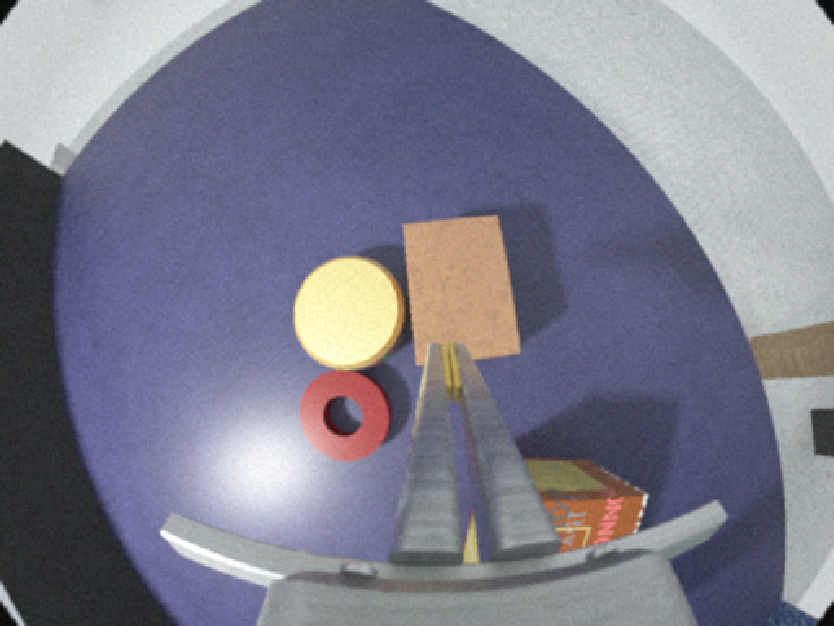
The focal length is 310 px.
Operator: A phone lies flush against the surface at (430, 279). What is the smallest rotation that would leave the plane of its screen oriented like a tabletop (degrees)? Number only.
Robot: 0
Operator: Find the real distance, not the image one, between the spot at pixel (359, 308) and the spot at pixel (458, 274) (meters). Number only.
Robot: 0.075
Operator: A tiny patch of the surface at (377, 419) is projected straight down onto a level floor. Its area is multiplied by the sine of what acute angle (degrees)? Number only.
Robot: 90
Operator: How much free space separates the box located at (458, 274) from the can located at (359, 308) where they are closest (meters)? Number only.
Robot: 0.007
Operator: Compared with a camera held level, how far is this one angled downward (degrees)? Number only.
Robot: 79
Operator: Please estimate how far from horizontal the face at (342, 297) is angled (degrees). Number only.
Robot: 0
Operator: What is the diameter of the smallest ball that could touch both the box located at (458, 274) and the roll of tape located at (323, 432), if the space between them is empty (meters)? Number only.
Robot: 0.035
